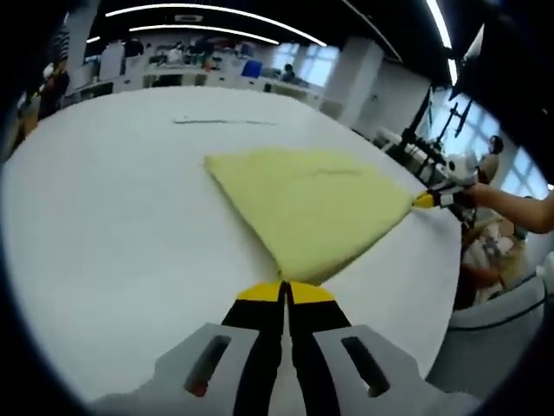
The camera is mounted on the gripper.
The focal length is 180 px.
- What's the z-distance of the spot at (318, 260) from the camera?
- 16.7 centimeters
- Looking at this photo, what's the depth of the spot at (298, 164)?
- 30.4 centimeters
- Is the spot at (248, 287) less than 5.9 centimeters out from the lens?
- Nope
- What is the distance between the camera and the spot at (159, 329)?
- 8.2 centimeters
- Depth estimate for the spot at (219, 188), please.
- 20.9 centimeters
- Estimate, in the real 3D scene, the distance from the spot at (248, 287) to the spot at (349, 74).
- 453.7 centimeters
